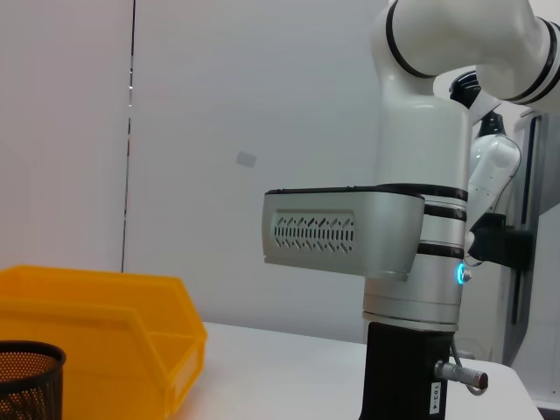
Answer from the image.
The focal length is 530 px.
Where along the depth axis is point (546,381), counting from the camera in cm? Answer in a sentence. Point (546,381) sits about 189 cm away.
Point (322,179) is how far from the camera in cm? Answer in a sentence. The camera is 83 cm from point (322,179).
How far is point (514,202) to point (322,179) in cm? Tell me briefly. Around 144 cm.
What distance is point (216,85) from the camera at in cm? Tell me briefly. 85 cm from the camera.
Which object has the greater depth, point (290,313) or point (514,202)? Tell me briefly. Point (514,202), I'd say.
What's the camera's distance to point (152,247) in cm? Tell me briefly. Looks like 88 cm.
